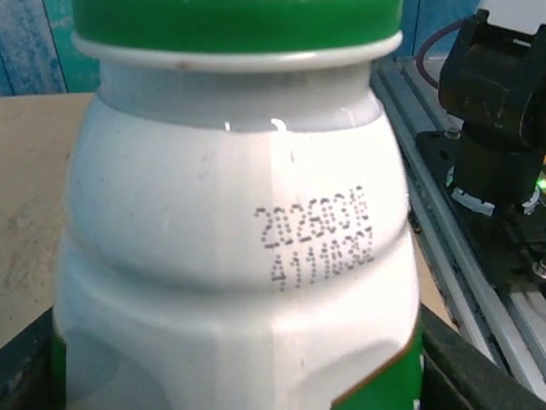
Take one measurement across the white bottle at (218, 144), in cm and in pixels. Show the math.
Physical span ≈ 3.9 cm
Opposite edges: (76, 144), (397, 144)
Span in the image = 397 − 76 = 321 px
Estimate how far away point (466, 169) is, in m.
0.39
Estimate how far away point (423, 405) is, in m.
0.07
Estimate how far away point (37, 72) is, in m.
0.71
